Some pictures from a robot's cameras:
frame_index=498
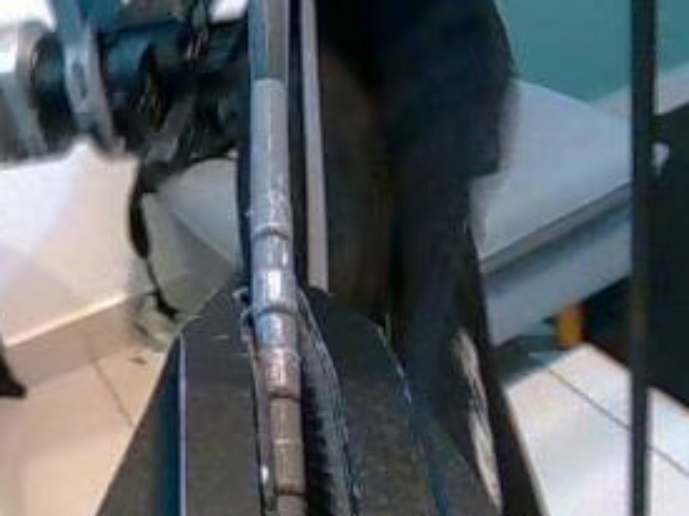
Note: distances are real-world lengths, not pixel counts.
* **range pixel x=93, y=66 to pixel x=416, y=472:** 0.29 metres
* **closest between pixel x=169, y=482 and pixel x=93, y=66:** Pixel x=169, y=482
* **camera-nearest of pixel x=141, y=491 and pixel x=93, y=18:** Pixel x=141, y=491
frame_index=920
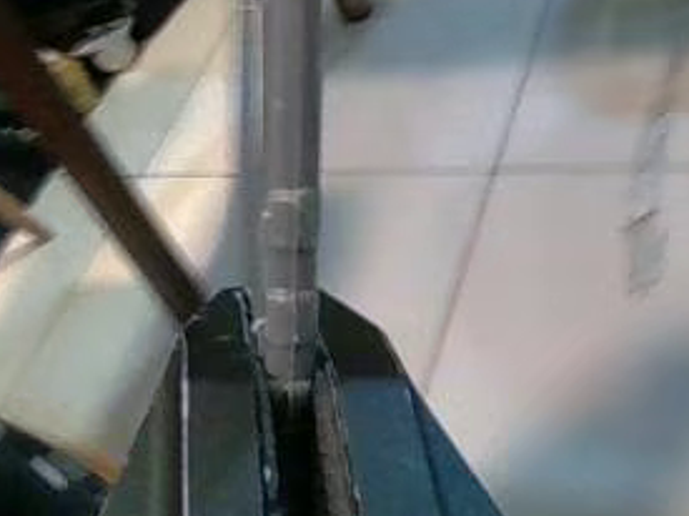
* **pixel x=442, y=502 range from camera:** 0.08 metres
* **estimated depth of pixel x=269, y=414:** 0.08 metres
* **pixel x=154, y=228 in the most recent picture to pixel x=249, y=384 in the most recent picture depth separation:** 1.03 metres
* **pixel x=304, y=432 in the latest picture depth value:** 0.09 metres
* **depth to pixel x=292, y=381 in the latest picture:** 0.09 metres
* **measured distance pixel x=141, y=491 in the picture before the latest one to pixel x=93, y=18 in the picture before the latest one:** 0.29 metres
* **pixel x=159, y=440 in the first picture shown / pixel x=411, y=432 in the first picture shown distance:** 0.02 metres
